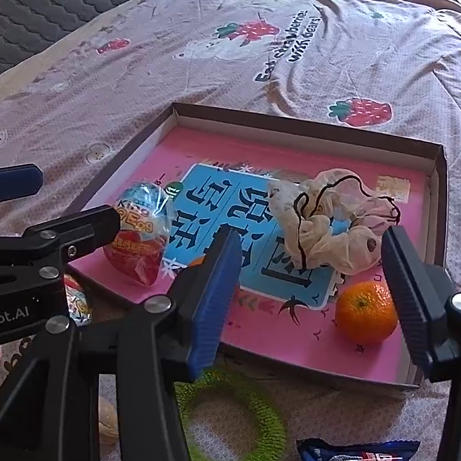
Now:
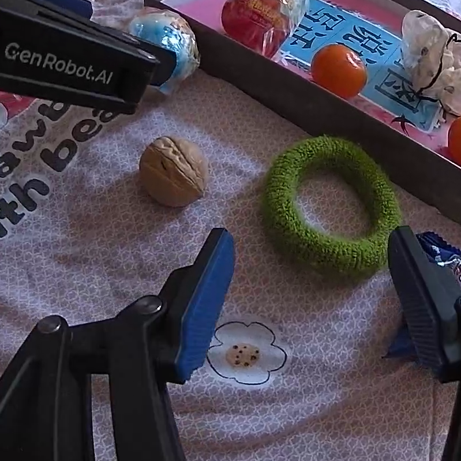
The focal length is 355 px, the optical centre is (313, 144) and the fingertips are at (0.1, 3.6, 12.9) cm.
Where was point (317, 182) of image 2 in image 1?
[207, 403]
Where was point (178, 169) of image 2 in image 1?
[98, 426]
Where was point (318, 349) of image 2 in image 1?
out of view
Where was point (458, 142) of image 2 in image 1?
[344, 324]
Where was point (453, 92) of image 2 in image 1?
[342, 250]
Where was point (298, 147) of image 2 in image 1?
[177, 389]
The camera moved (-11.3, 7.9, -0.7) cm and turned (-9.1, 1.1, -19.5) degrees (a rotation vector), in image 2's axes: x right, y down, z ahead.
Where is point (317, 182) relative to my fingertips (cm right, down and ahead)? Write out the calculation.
Same point in image 1: (207, 403)
Lens distortion: too large to triangulate
Depth ≈ 19.3 cm
Right of the camera = (x - centre x) · depth / focal length = (317 - 313) · 19.3 / 355 = 0.2 cm
Down from the camera = (y - centre y) · depth / focal length = (182 - 144) · 19.3 / 355 = 2.1 cm
Offset = (right, down, depth) - fingertips = (0.2, 2.1, 19.3) - (0.1, 3.6, 12.9) = (0.1, -1.5, 6.4) cm
Between the fingers? no
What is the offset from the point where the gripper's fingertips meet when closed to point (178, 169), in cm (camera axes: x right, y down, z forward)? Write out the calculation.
Same point in image 1: (98, 426)
Lens distortion: too large to triangulate
Depth ≈ 14.8 cm
Right of the camera ≈ -5.9 cm
Down from the camera ≈ 1.1 cm
Offset = (right, down, depth) - fingertips = (-5.9, 1.1, 14.8) - (0.1, 3.6, 12.9) = (-6.0, -2.5, 1.9) cm
Between the fingers? no
